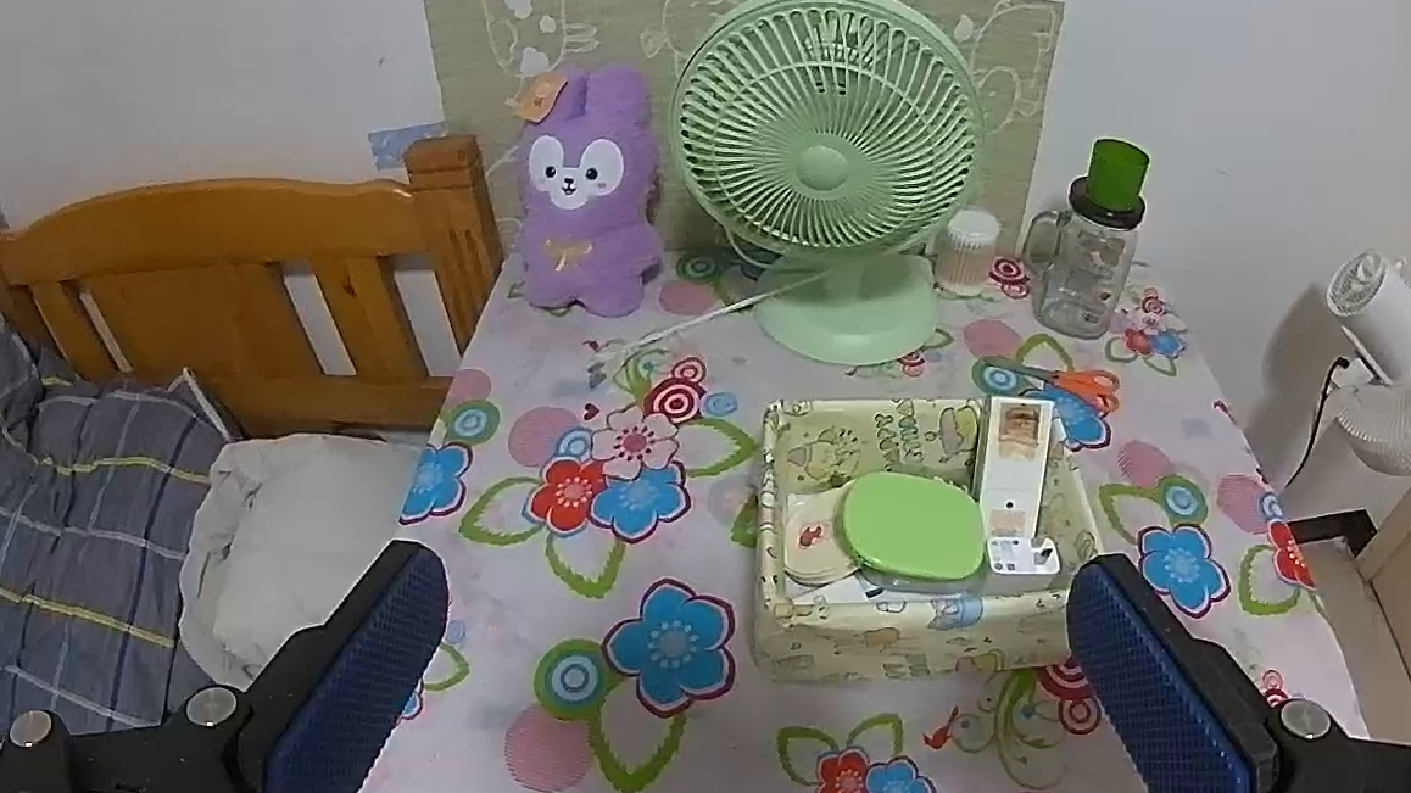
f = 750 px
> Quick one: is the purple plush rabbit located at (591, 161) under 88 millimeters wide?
No
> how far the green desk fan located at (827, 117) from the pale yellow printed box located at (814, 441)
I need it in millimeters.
210 millimeters
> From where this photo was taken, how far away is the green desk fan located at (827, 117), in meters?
0.456 meters
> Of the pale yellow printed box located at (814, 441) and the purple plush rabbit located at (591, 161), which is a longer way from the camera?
The purple plush rabbit
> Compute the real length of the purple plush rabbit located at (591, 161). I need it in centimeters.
22.2 centimeters
